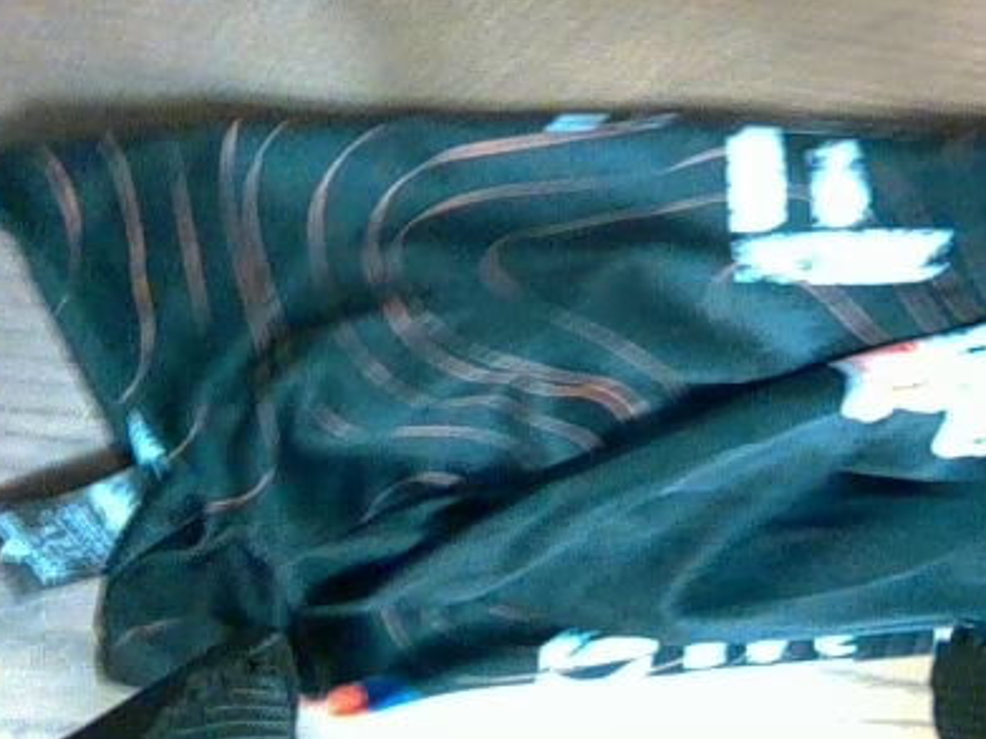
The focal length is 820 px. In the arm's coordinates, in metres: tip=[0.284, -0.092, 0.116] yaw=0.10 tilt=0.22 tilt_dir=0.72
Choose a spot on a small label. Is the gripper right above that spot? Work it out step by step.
Small label: at (44, 525)
Spot straight below the gripper: (531, 371)
Gap right in the picture ≈ -0.124 m
Gap up in the picture ≈ -0.043 m
Picture right, in the arm's axes = (cos(yaw), sin(yaw)) = (cos(0.10), sin(0.10)) = (0.995, 0.100)
Picture up, in the arm's axes = (-sin(yaw), cos(yaw)) = (-0.100, 0.995)
Move = gap right × picture right + gap up × picture up = -0.124 × (0.995, 0.100) + (-0.043) × (-0.100, 0.995) = (-0.119, -0.055) m
New position = tip + move = (0.284, -0.092) + (-0.119, -0.055) = (0.165, -0.147) m
Distance to move = √((-0.119)² + (-0.055)²) = 0.131 m
Lined up (within 0.02 m)? 0.131 ≥ 0.02, so no
